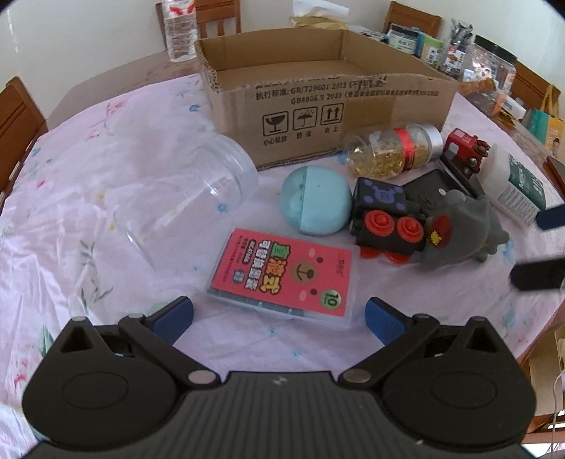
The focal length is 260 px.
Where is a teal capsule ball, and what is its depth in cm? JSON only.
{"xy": [314, 201], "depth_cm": 16.8}
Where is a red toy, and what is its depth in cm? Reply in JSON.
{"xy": [465, 148], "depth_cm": 21.2}
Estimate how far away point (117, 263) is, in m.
0.159
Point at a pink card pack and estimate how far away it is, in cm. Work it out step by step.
Pixel: (286, 278)
Endpoints: (218, 261), (348, 288)
Apparent size = √((348 - 218)² + (288 - 261)²) = 133 px
Actual size ≈ 7.8 cm
Depth = focal length × actual size / apparent size = 260 × 7.8 / 133 = 15.2 cm
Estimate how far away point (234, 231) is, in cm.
16.8
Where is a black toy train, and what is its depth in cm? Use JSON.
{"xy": [384, 219], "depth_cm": 15.1}
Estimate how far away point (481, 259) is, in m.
0.160
